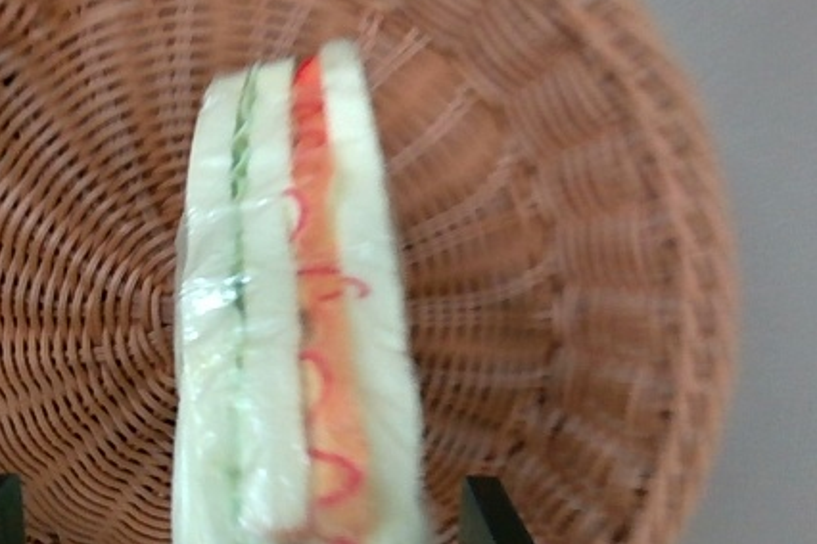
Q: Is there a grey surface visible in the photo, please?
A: Yes, a grey surface is visible on the right side.
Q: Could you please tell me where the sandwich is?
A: The sandwich is in the brown woven basket.
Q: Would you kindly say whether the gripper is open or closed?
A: The gripper is open.
Q: What do the fingertips have to move, sideways, up/down and forward/back, to reach the sandwich at (x=294, y=355)? No need to be exact. Answer in a sentence.
A: The fingertips need to go 1 centimetre right, 3 centimetres up and 1 centimetre back.
